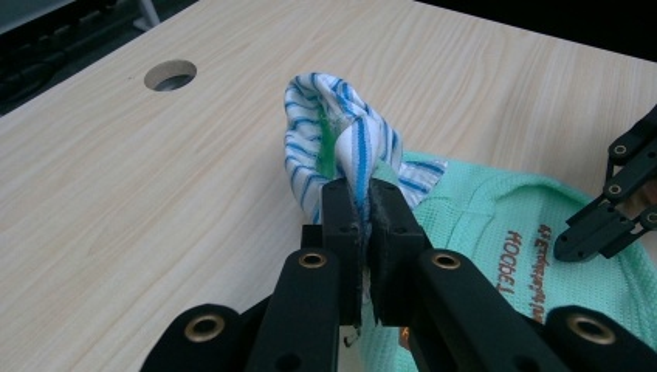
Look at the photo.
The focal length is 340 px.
[request] By how much does the camera's distance to the spot at <151, 112> exceed its distance to the spot at <33, 268>? Use a full sentence.
[reply] In this image, the spot at <151, 112> is behind the spot at <33, 268> by roughly 8.3 cm.
[request] How much is the distance from the spot at <39, 355> to the spot at <33, 268>? Use a full sentence.
[reply] As the crow flies, the spot at <39, 355> to the spot at <33, 268> is 5.6 cm.
[request] Give me the difference in range between the spot at <386, 30> and the spot at <99, 278>, the first being farther. Use a full sentence.
[reply] The difference in camera distance, the spot at <386, 30> minus the spot at <99, 278>, is 16.0 cm.
[request] Tell me how far into the scene the spot at <264, 237> sits, measured from the camera. Use a full sentence.
[reply] From the look of it, the spot at <264, 237> is 21.8 cm from the camera.
[request] Find the depth of the spot at <39, 355>. Use a full sentence.
[reply] In camera coordinates, the spot at <39, 355> has a depth of 17.8 cm.
[request] Checking: how far is the spot at <290, 208> from my camera right now? Use a full sentence.
[reply] From the lens, the spot at <290, 208> is about 23.1 cm away.
[request] Can you measure the spot at <151, 112> to the spot at <99, 278>? Use a full sentence.
[reply] The vector from the spot at <151, 112> to the spot at <99, 278> has a length of 14.9 cm.
[request] How far do you reckon the spot at <264, 237> is from the spot at <386, 30>? Use a full sentence.
[reply] The vector from the spot at <264, 237> to the spot at <386, 30> has a length of 27.1 cm.
